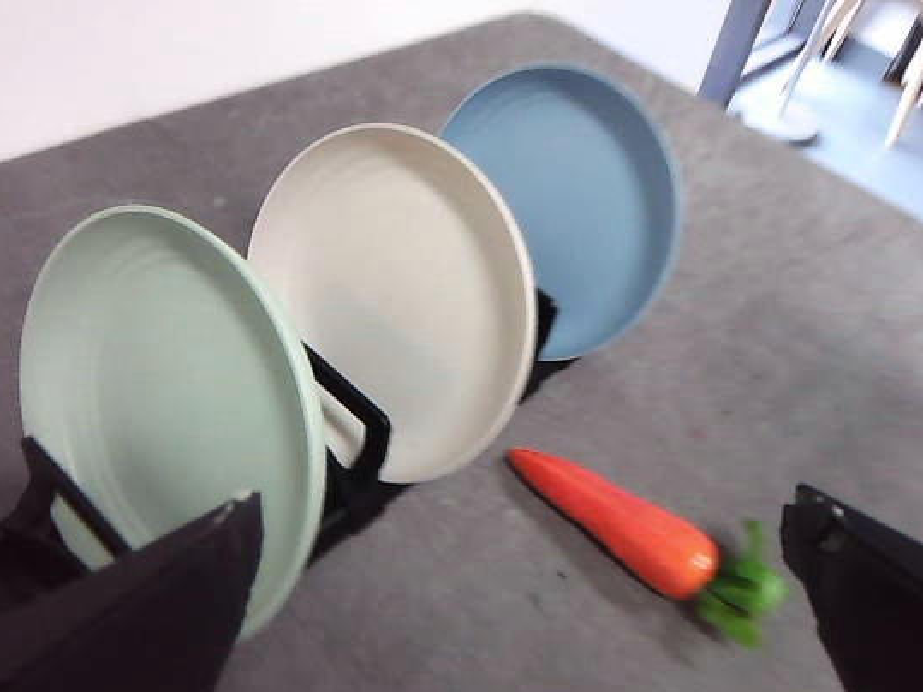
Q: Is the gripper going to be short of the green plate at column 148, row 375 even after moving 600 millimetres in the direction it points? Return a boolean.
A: False
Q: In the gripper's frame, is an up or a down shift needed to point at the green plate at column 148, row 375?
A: For pointing at the green plate at column 148, row 375, the required vertical shift in gripper coordinates is down.
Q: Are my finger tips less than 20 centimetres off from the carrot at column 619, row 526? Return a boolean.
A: False
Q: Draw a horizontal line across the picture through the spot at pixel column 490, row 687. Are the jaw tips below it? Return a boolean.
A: False.
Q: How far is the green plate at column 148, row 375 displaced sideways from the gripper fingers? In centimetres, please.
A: Roughly 19.1 centimetres to the left for the green plate at column 148, row 375.
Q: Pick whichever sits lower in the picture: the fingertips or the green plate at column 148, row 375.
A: In the picture, the fingertips appear lower than the green plate at column 148, row 375.
